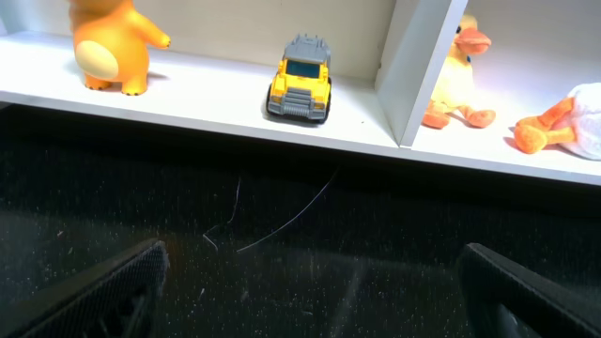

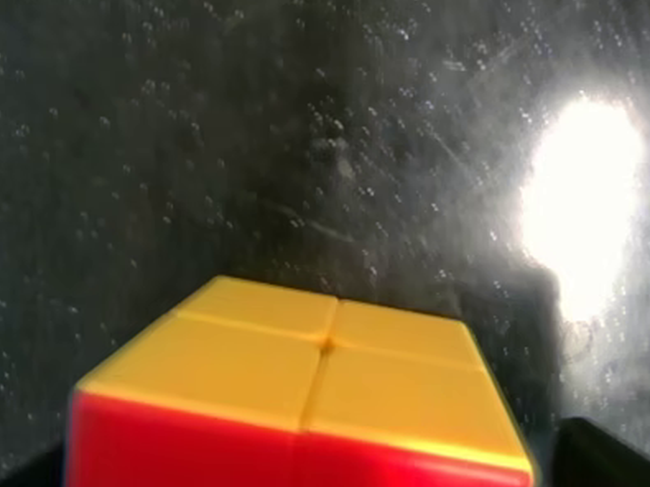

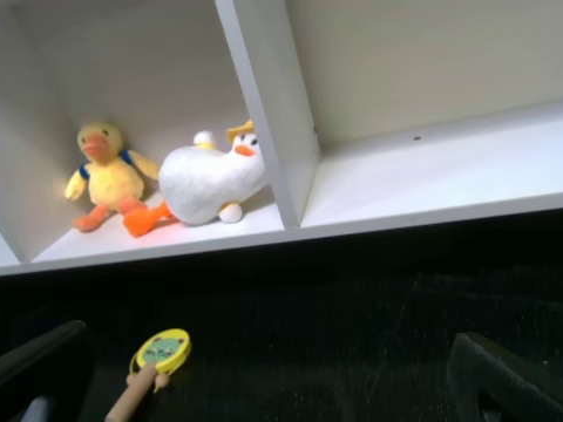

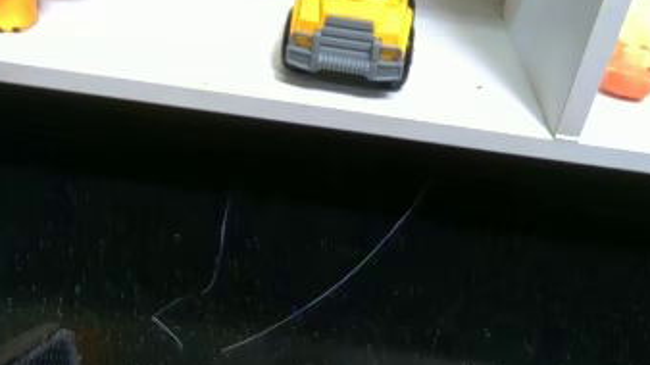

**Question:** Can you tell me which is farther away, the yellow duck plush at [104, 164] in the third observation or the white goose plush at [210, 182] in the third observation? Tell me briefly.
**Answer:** The yellow duck plush, by depth.

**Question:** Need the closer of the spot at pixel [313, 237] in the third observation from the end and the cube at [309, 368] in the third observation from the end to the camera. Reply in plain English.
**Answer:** Going with the cube at [309, 368] in the third observation from the end.

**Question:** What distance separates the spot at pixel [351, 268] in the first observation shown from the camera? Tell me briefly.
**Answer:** The depth is 28.9 cm.

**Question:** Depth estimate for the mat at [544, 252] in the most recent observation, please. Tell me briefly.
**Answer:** It's roughly 38.0 cm from the lens.

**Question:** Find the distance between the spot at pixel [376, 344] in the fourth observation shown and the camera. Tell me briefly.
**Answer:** Approximately 30.2 cm.

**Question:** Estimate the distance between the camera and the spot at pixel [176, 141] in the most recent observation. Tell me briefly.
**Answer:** 43.2 cm, roughly.

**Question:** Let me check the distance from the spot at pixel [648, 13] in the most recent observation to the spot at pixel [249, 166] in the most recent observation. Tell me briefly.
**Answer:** The distance is about 25.6 cm.

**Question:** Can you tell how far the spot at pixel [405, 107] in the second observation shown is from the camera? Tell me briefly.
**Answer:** 10.2 cm, roughly.

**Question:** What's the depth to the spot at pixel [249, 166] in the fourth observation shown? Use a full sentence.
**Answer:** The spot at pixel [249, 166] in the fourth observation shown sits about 41.7 cm away.

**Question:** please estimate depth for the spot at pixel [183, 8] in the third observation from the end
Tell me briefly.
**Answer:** Estimated at 10.4 cm.

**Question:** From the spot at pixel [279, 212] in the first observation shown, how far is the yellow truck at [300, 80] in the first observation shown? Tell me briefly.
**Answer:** 14.4 cm or so.

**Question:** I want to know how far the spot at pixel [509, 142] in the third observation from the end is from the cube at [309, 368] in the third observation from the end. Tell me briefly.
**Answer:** Somewhere around 5.8 cm.

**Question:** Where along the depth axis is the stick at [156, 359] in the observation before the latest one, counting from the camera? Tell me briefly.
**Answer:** About 33.9 cm from the camera.

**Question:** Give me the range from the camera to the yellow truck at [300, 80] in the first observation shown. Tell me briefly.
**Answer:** Roughly 30.2 cm from the viewpoint.

